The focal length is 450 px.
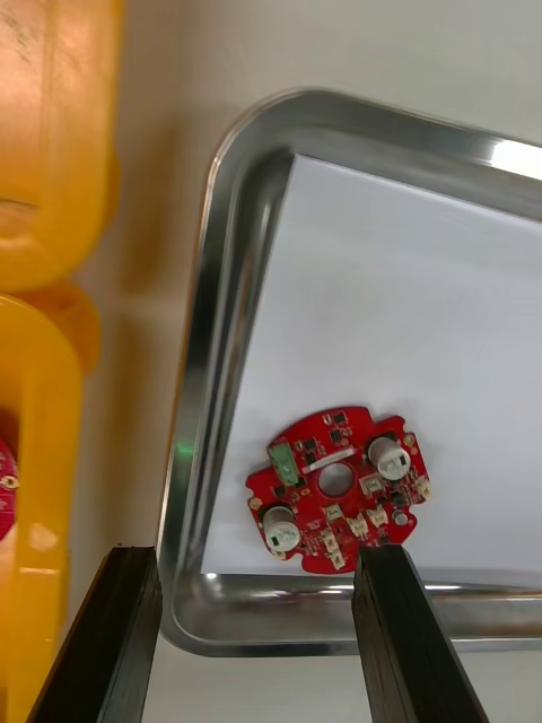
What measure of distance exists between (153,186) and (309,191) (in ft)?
0.210

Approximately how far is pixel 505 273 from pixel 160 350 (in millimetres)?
167

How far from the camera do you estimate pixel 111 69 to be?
0.348 ft

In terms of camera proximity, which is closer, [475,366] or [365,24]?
[365,24]

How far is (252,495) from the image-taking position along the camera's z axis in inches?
8.93

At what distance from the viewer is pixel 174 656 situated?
25.6cm

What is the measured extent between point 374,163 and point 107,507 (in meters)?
0.200

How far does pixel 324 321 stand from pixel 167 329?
7.1 centimetres

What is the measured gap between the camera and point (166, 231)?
0.605ft

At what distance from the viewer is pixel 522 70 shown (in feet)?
0.609

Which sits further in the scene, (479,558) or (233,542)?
(479,558)

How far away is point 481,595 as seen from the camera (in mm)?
270

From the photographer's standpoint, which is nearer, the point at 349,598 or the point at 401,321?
the point at 401,321

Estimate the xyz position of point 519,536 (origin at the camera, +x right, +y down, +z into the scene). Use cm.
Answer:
(15.8, 11.3, 26.7)

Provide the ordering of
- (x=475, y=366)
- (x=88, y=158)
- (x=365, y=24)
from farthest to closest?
1. (x=475, y=366)
2. (x=365, y=24)
3. (x=88, y=158)

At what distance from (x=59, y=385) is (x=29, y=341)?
0.015m

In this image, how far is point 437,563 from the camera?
10.40 inches

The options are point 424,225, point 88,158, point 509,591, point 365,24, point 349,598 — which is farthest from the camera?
point 509,591

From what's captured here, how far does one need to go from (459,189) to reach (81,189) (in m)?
0.157

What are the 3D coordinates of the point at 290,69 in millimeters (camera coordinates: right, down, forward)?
(12, -110, 172)

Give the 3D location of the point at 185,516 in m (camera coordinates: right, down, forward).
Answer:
(-0.033, 0.073, 0.195)

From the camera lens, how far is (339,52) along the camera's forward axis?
6.80 inches

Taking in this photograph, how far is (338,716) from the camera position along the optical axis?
0.968 feet
